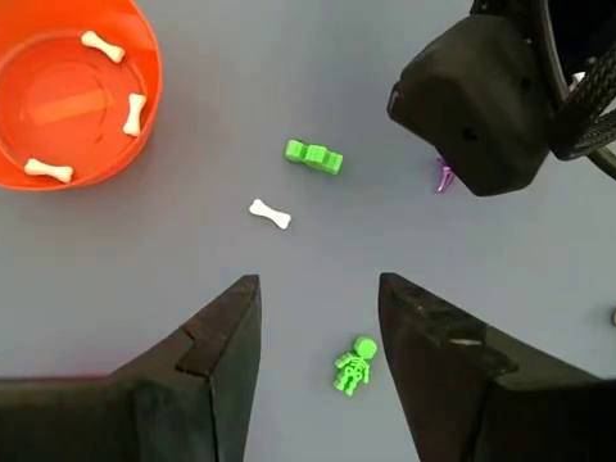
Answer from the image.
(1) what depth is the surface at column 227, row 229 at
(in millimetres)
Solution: 250
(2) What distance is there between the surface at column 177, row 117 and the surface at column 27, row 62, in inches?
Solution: 3.6
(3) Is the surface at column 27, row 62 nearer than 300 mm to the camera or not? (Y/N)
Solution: Y
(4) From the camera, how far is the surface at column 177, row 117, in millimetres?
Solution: 250
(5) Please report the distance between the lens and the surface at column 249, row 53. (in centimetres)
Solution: 26.3
